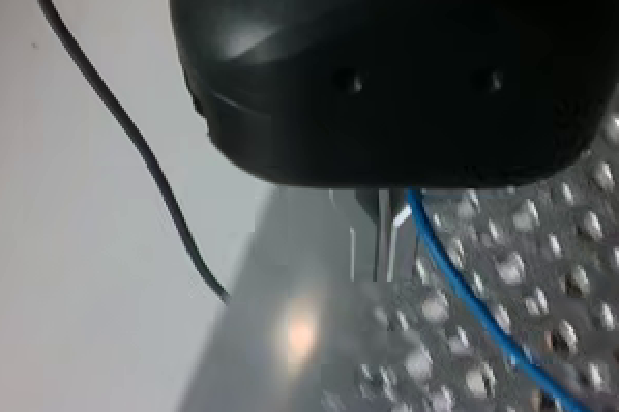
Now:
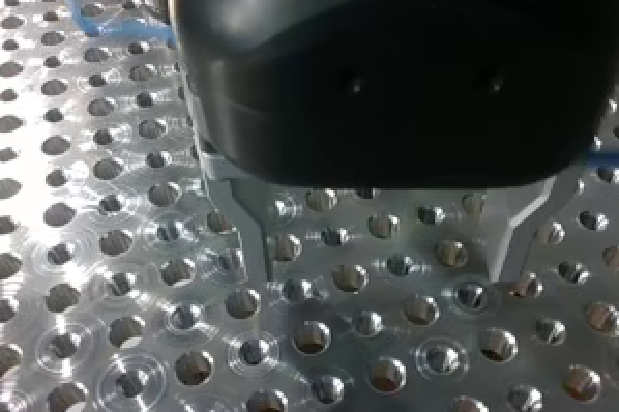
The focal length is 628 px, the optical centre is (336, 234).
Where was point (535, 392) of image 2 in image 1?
out of view
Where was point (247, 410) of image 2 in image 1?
out of view
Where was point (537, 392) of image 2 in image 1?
out of view
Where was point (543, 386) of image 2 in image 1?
out of view
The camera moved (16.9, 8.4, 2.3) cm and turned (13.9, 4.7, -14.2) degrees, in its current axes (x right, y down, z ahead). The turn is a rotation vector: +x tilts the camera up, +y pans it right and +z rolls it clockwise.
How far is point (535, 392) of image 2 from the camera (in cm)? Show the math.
Same point in image 1: out of view, so can't triangulate
Depth ≈ 14.5 cm
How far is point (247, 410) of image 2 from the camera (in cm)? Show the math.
Same point in image 1: out of view, so can't triangulate
Depth ≈ 14.2 cm
